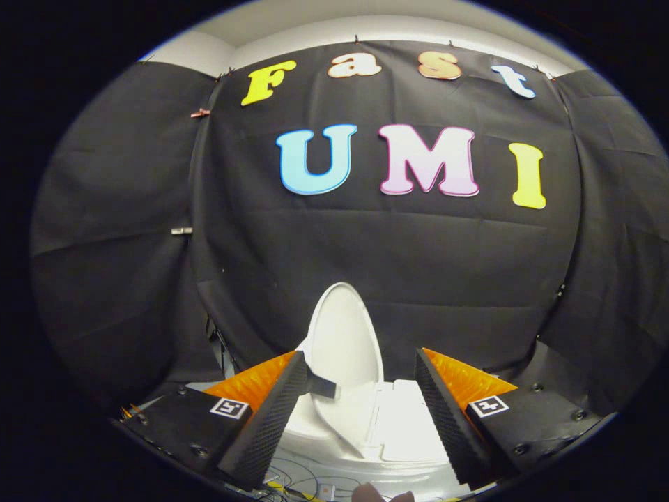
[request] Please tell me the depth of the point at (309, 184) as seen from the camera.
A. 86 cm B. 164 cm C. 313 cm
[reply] A
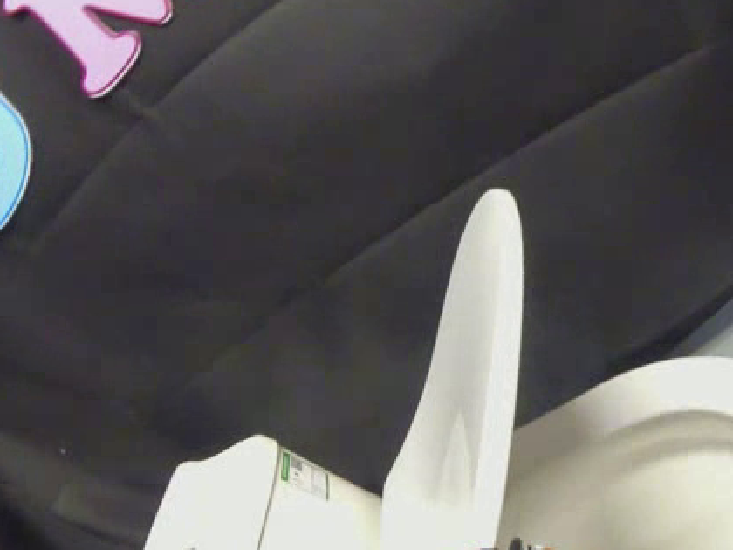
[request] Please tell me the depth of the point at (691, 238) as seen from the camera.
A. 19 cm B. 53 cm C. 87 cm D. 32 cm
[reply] C
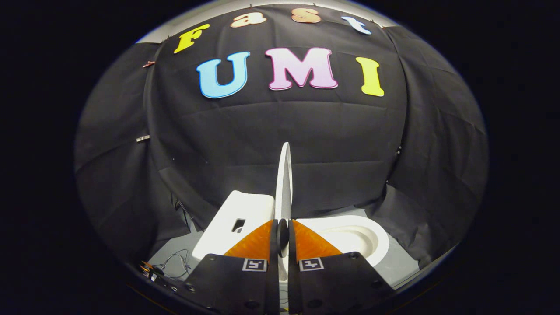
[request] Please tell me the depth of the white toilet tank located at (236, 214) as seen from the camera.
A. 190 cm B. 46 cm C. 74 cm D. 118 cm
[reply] B
